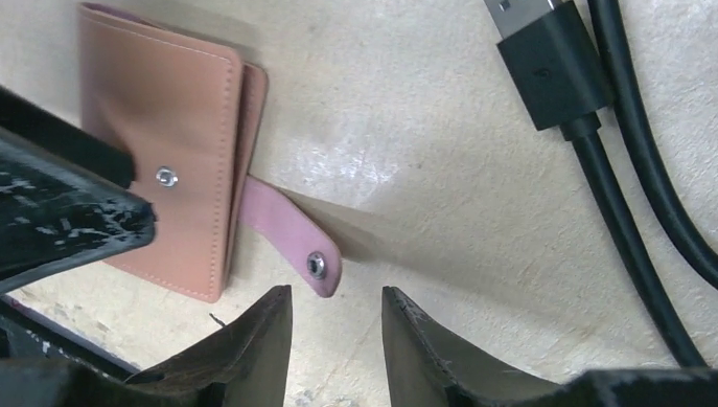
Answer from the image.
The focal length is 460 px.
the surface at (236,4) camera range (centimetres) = 16
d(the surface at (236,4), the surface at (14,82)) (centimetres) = 14
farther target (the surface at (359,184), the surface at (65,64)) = surface at (65,64)
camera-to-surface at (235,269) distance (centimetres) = 20
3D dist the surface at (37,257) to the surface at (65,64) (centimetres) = 12
